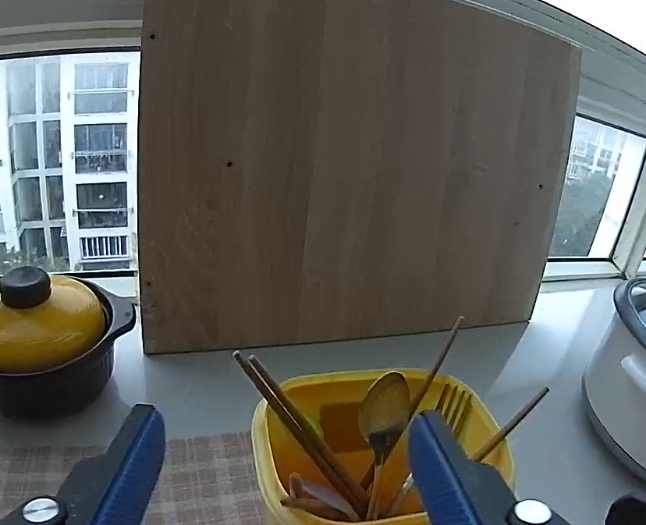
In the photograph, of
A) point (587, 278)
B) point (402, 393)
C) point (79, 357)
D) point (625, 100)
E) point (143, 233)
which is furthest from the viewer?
point (587, 278)

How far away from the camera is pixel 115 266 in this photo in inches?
23.08

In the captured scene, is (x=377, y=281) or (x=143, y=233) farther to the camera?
(x=377, y=281)

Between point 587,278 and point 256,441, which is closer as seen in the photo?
point 256,441

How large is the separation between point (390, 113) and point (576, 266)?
60.9 cm

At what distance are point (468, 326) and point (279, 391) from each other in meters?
0.448

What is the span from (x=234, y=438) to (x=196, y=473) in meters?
0.053

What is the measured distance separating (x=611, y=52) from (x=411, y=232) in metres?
0.536

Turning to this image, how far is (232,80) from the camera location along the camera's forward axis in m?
0.426

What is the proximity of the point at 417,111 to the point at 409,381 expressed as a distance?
1.033ft

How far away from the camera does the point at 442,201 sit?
55.5 centimetres

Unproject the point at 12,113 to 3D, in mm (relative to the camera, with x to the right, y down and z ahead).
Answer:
(-350, -179, 450)

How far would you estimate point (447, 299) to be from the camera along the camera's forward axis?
61.4cm

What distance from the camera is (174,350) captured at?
0.503 metres

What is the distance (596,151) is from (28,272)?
914 mm

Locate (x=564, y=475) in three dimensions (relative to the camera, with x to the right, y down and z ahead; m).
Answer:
(0.253, 0.212, 0.414)

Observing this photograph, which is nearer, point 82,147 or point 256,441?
point 256,441

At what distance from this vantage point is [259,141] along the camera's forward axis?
45.7cm

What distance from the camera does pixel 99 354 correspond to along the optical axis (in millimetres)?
379

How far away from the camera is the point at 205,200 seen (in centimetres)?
45.8

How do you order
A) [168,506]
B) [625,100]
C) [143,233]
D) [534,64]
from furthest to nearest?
1. [625,100]
2. [534,64]
3. [143,233]
4. [168,506]

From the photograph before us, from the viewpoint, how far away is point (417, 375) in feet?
1.014

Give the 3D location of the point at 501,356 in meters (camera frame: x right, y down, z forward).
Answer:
(0.236, 0.119, 0.595)
